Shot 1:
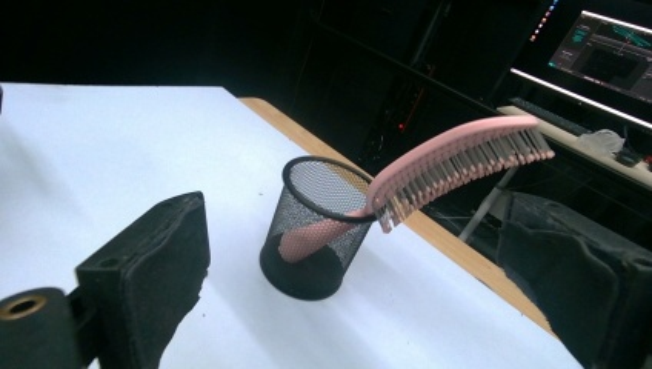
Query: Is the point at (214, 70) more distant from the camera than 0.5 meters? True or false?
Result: True
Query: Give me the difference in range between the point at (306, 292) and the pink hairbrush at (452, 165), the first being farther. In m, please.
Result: 0.1 meters
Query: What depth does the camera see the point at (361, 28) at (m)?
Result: 1.5 meters
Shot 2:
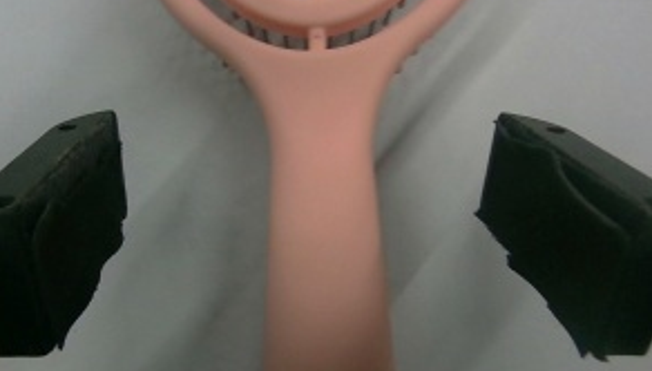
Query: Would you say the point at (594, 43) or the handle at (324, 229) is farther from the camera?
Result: The point at (594, 43)
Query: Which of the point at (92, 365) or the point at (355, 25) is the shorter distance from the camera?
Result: The point at (355, 25)
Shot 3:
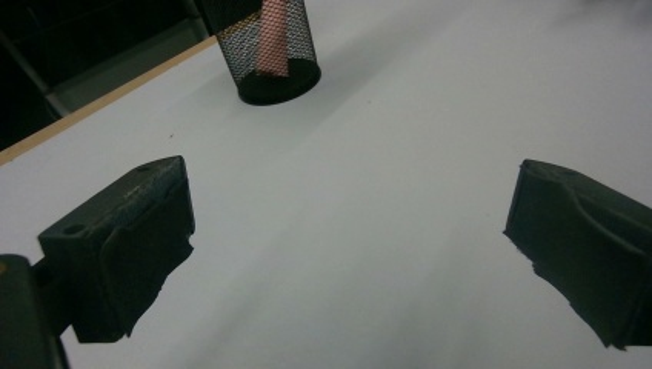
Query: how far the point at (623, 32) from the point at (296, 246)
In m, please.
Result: 0.3 meters
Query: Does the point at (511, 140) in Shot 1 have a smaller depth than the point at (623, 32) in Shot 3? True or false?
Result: True
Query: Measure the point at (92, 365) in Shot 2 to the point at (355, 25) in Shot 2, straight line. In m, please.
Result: 0.1 meters
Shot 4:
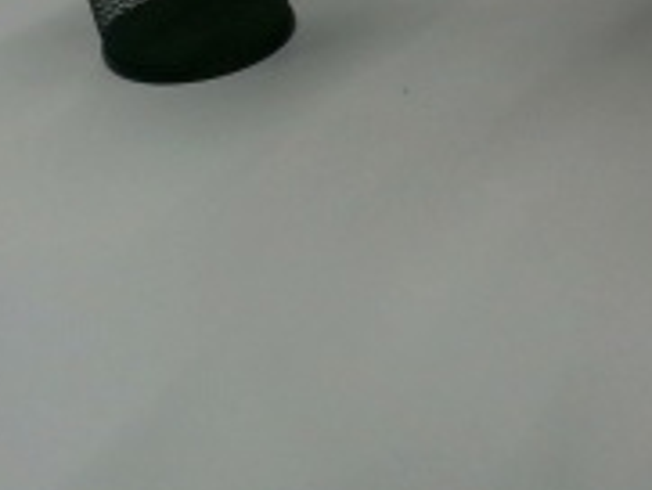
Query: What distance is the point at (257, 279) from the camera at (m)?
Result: 0.2 meters
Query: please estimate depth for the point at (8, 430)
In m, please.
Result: 0.2 meters
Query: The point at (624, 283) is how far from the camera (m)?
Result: 0.2 meters
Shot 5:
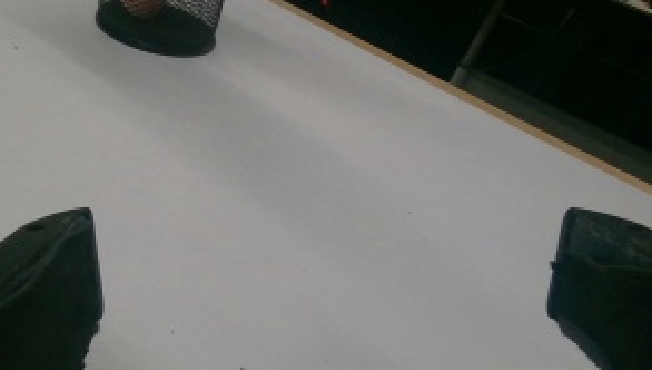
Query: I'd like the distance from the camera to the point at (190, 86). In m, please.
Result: 0.3 meters
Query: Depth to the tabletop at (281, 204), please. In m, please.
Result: 0.2 meters
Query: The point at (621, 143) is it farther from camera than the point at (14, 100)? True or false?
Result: True
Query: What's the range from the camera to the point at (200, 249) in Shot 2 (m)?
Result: 0.1 meters
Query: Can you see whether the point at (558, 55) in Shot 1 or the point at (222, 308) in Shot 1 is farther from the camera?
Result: The point at (558, 55) in Shot 1
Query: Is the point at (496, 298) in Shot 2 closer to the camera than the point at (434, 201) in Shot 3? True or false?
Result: True
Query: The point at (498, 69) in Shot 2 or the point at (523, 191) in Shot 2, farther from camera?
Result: The point at (498, 69) in Shot 2
